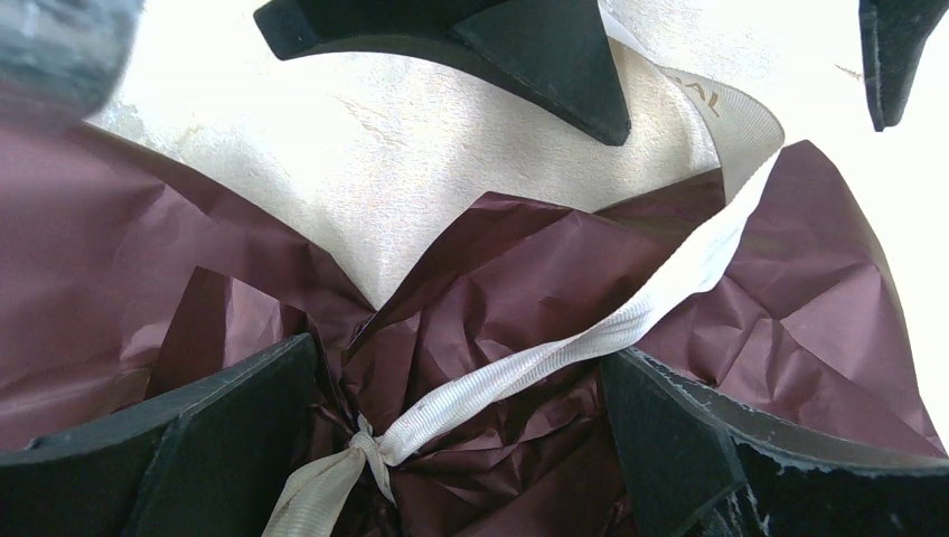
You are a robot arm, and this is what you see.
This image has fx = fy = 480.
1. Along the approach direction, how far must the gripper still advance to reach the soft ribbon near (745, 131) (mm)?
Estimated 63 mm.
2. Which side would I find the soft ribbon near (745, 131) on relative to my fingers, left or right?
For the soft ribbon near (745, 131), it's right.
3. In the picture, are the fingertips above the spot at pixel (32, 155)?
No.
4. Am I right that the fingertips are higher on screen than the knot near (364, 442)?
Yes.
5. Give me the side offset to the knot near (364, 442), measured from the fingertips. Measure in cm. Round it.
Estimate: 3 cm to the left.
